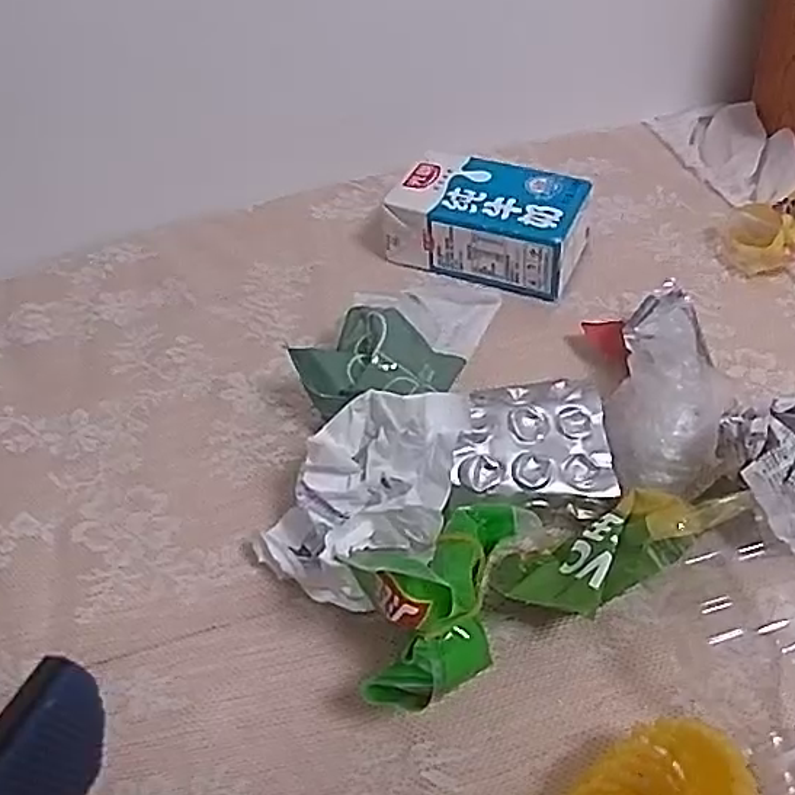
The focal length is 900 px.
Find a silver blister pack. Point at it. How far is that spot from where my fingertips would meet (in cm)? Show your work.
Where the fingertips would meet: pixel (462, 666), depth ≈ 13.1 cm
Silver blister pack: pixel (531, 445), depth ≈ 37.9 cm
Ahead = object depth - fingertip depth = 37.9 - 13.1 = 24.8 cm
Right of the fingertips ≈ 2.9 cm
Down from the fingertips ≈ -3.0 cm
Total distance = √(ahead² + right² + down²) = √(24.8² + 2.9² + (-3.0)²) = 25.1 cm
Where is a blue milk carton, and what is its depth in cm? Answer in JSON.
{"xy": [487, 224], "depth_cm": 46.6}
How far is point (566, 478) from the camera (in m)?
0.37
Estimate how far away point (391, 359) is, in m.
0.41
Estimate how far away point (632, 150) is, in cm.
59.2
